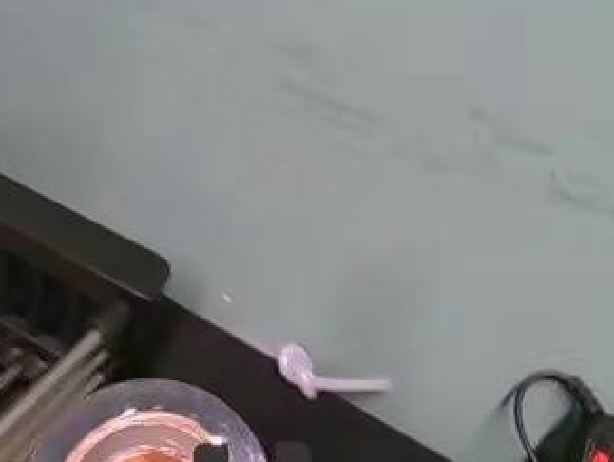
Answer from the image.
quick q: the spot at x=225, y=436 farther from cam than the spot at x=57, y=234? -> Nope
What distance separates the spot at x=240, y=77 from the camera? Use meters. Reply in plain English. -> In this image, the depth of the spot at x=240, y=77 is roughly 0.387 m.
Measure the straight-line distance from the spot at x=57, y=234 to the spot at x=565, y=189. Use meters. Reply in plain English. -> The spot at x=57, y=234 and the spot at x=565, y=189 are 0.234 m apart.
